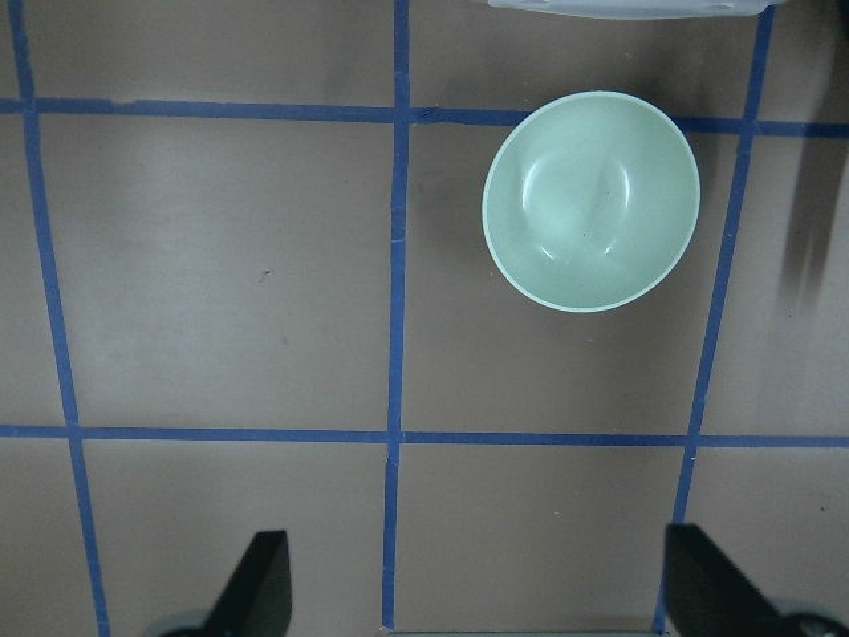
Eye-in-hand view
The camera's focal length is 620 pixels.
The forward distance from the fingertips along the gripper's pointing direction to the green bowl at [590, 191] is 28.5 centimeters.
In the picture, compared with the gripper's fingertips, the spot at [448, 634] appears lower.
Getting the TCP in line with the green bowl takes 10.1 centimeters to the right and 11.5 centimeters up.
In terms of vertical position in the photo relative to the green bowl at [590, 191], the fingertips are further down.
